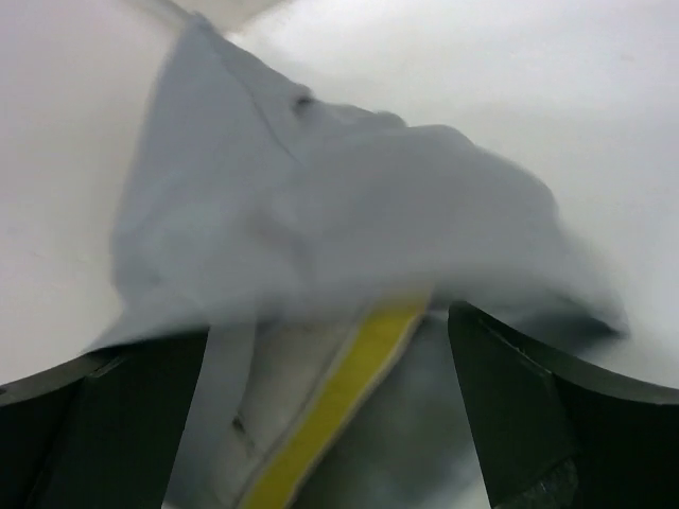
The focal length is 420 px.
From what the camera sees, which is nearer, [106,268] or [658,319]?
[658,319]

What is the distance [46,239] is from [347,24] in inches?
23.96

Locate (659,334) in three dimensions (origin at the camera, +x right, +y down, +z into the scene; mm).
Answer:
(131, 32, 171)

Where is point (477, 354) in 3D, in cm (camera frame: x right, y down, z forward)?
(3.8, 2.7, 11.8)

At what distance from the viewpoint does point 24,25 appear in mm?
622

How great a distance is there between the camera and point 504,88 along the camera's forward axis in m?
0.253

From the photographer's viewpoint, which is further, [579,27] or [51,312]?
[51,312]

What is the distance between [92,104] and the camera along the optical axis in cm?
69.3

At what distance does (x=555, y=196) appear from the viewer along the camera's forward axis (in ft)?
0.710

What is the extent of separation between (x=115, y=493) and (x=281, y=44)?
528mm

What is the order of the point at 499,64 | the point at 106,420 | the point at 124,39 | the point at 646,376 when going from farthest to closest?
the point at 124,39 > the point at 499,64 > the point at 646,376 > the point at 106,420

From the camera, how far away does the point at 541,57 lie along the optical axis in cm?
23.9

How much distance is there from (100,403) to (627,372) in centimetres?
19.5

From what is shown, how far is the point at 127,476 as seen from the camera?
0.308 ft

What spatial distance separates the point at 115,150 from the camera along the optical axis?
0.727 m

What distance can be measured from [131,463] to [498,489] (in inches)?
3.49

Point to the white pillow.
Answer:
[271, 398]

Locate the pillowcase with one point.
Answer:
(340, 202)

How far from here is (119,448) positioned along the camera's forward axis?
0.297 ft
